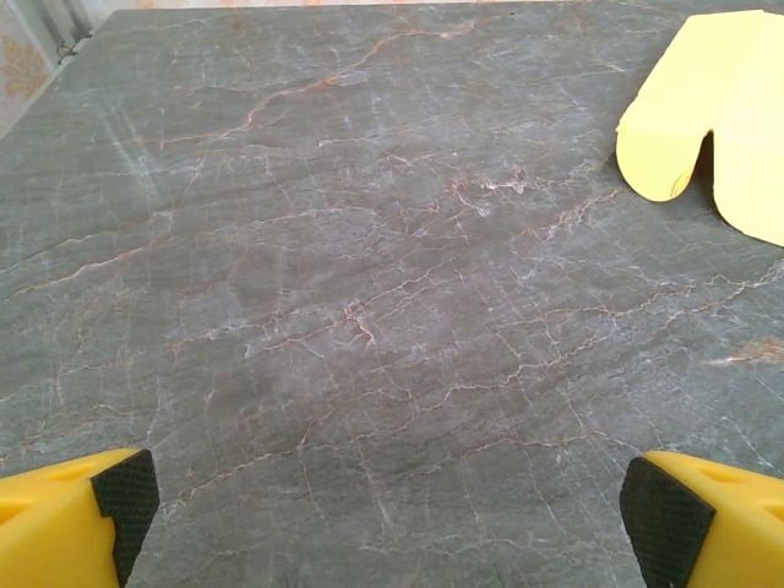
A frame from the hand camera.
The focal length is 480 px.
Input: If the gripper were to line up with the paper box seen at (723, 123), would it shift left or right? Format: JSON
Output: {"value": "right"}
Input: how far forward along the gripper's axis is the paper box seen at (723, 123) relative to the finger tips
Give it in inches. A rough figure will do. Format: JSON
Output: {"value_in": 6}
